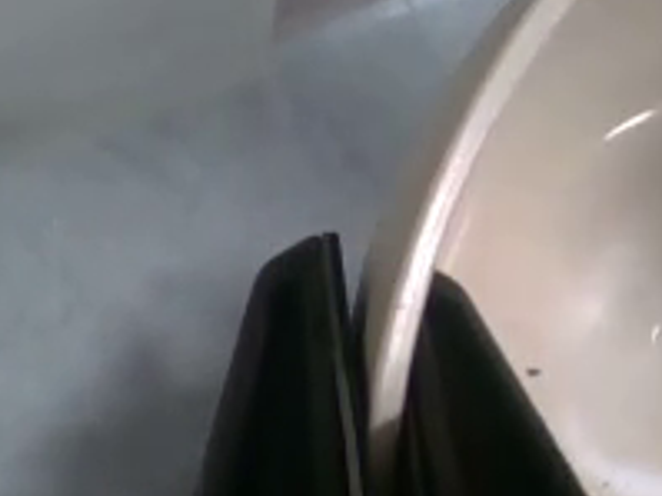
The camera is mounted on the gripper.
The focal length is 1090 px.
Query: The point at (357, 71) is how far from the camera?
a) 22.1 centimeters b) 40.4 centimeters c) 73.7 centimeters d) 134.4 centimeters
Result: c) 73.7 centimeters
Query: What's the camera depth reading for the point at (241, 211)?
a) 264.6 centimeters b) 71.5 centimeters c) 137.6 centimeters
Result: b) 71.5 centimeters
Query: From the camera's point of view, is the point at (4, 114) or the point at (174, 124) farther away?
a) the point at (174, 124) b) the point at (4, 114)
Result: a) the point at (174, 124)
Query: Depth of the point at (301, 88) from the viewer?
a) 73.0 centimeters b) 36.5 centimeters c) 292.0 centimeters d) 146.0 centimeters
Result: a) 73.0 centimeters
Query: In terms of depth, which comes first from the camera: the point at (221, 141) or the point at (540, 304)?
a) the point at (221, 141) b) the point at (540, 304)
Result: b) the point at (540, 304)
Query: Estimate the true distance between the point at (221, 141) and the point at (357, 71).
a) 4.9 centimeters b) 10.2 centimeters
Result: b) 10.2 centimeters
